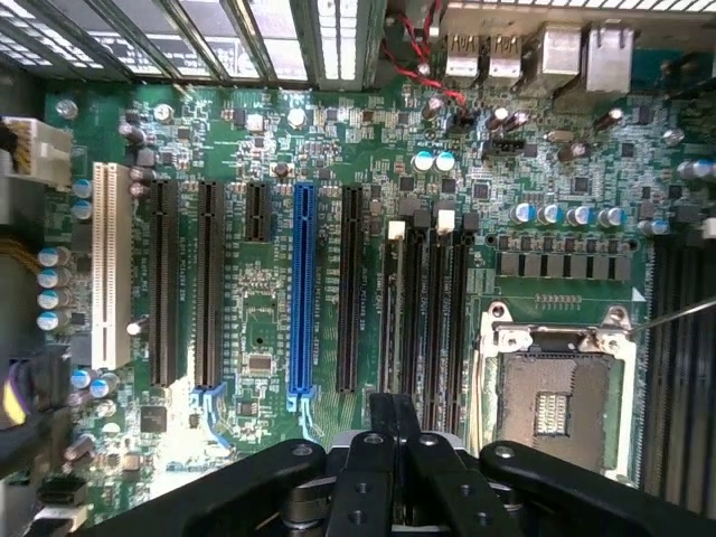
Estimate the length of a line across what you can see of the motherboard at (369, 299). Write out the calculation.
Real size ≈ 26.6 cm
Endpoints: (64, 303), (650, 296)
Size in pixels = √((650 − 64)² + (303 − 296)²) = 586 px
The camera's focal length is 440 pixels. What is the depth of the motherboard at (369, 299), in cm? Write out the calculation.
Distance = focal length × real size / size in pixels = 440 × 26.6 / 586 = 20.0 cm
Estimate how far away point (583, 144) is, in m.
0.189
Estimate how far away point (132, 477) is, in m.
0.201
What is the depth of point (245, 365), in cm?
20.0
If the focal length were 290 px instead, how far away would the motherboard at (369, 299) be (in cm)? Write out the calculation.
Distance = focal length × real size / size in pixels = 290 × 26.6 / 586 = 13.2 cm
